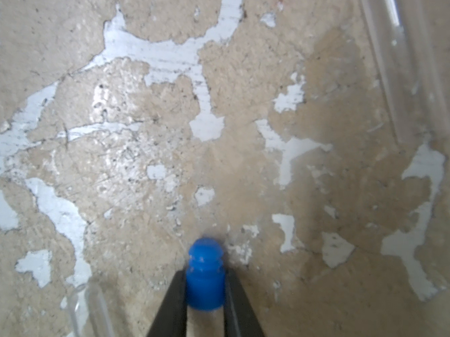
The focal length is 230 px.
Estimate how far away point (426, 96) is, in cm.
8.9
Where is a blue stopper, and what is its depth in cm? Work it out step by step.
Position in the image: (205, 271)
Endpoints: (186, 274), (224, 274)
Size in the image = 224 - 186 = 38 px
True size: about 1.5 cm
Distance from the camera = focal length * true size / size in the image = 230 * 1.5 / 38 = 9.1 cm
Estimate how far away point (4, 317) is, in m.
0.100
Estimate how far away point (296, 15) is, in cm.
8.8
